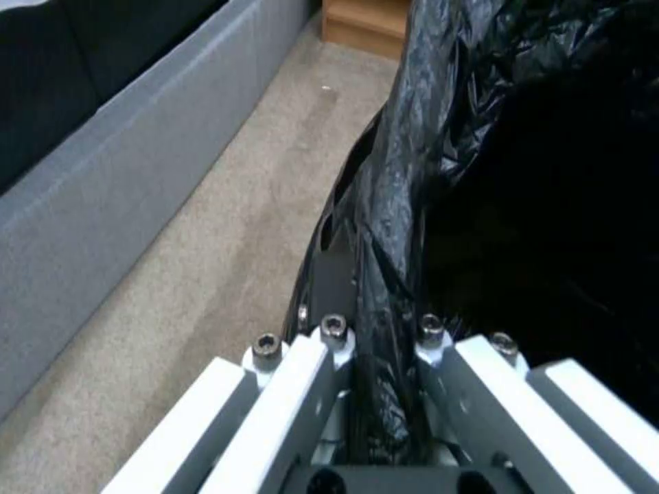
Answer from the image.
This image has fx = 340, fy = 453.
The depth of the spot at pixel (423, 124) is 116 millimeters.
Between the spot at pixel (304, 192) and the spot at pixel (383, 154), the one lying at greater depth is the spot at pixel (304, 192).
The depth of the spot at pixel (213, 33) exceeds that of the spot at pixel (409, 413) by 516 millimeters.
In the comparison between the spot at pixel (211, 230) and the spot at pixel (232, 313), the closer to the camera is the spot at pixel (232, 313).
